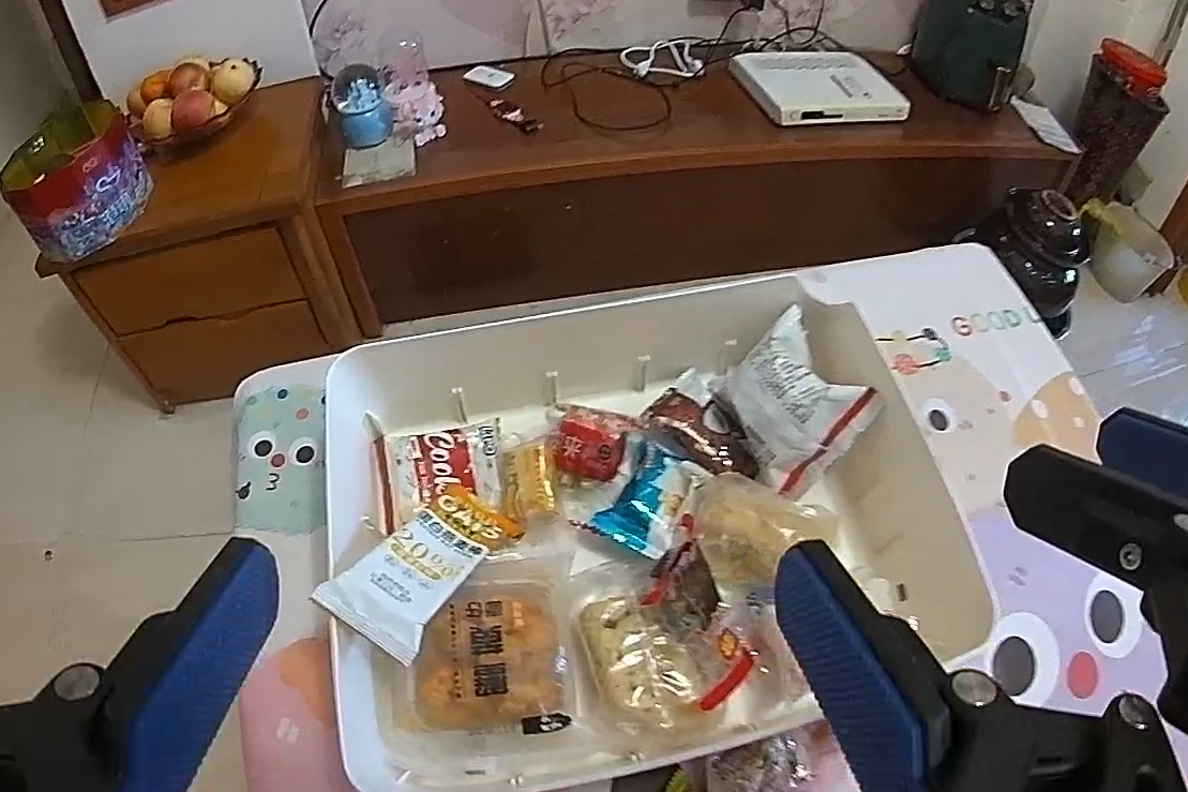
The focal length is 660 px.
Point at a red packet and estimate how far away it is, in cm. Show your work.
Pixel: (590, 446)
Opposite edges: (550, 436), (623, 453)
Apparent size = sqrt((623 - 550)^2 + (453 - 436)^2) = 75 px
Actual size: about 4.4 cm
Distance = focal length * actual size / apparent size = 660 * 4.4 / 75 = 38.7 cm
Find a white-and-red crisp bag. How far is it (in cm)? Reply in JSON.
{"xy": [792, 392], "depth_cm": 35.2}
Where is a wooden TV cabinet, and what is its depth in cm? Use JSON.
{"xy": [631, 178], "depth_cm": 111.7}
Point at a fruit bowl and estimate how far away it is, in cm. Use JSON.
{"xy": [192, 98], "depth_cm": 92.8}
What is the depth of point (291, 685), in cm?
33.5
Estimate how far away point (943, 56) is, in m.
1.14
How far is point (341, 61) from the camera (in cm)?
124.6
